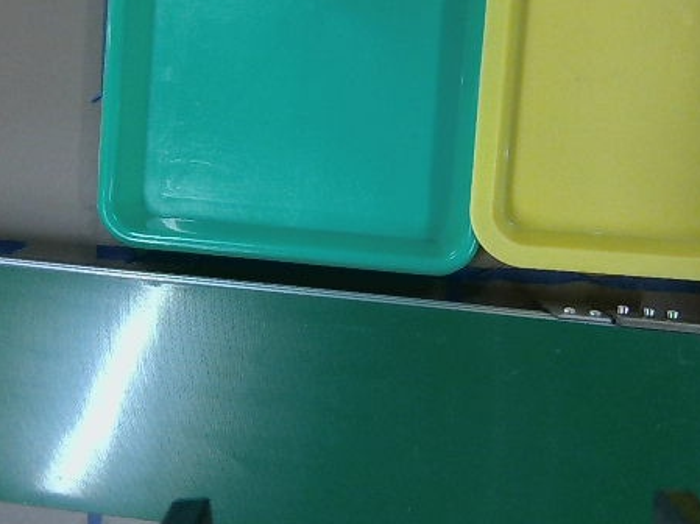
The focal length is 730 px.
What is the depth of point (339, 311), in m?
0.43
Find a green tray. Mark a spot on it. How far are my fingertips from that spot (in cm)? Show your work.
Where the fingertips would meet: at (427, 510), depth: about 16.0 cm
Green tray: at (296, 16), depth: about 48.2 cm
Forward = object depth - fingertip depth = 48.2 - 16.0 = 32.2 cm
Right of the fingertips: about -6.3 cm
Down from the fingertips: about -21.3 cm
Straight-line distance = sqrt(forward^2 + right^2 + down^2) = sqrt(32.2^2 + (-6.3)^2 + (-21.3)^2) = 39.1 cm
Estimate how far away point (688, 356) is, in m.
0.42
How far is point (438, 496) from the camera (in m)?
0.43
